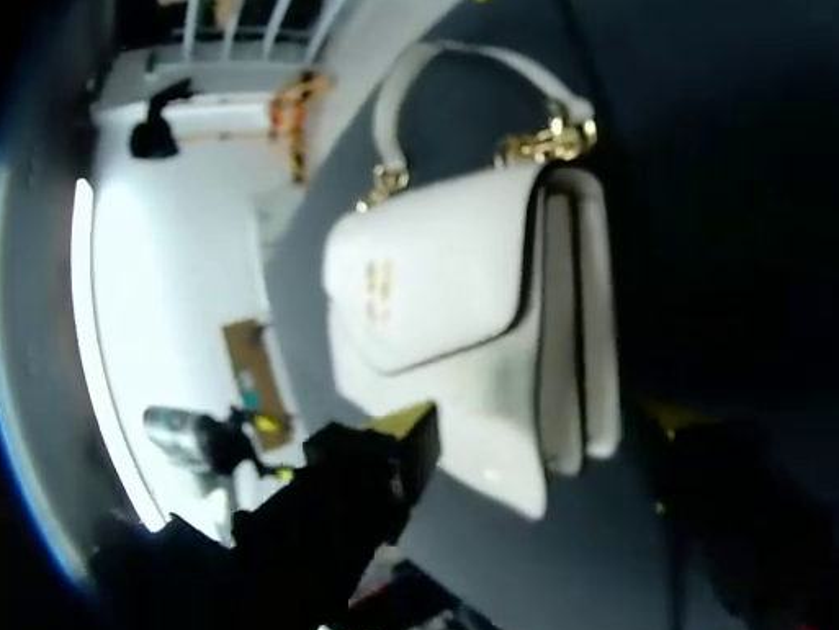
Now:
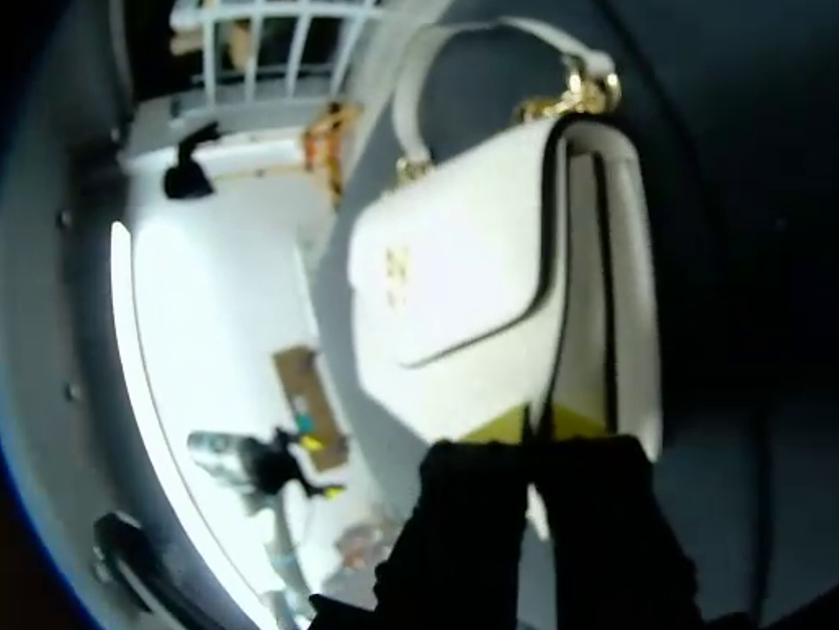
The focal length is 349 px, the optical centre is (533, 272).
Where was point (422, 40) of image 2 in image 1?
[410, 54]
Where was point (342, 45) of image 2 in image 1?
[325, 12]
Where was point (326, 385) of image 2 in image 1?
[273, 361]
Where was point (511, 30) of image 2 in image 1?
[500, 64]
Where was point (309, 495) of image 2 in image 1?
[261, 475]
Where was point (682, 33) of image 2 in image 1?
[658, 102]
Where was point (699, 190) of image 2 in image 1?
[647, 245]
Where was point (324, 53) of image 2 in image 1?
[306, 19]
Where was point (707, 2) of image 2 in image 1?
[686, 76]
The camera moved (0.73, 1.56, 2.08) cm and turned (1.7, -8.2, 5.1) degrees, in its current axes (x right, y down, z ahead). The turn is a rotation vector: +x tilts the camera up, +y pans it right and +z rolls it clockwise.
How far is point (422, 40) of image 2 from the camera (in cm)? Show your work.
Match in image 1: (410, 54)
Lens distortion: too large to triangulate
Depth by eye ≈ 19.3 cm
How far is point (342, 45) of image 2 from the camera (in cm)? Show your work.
Match in image 1: (325, 12)
Lens distortion: too large to triangulate
Depth by eye ≈ 237.2 cm
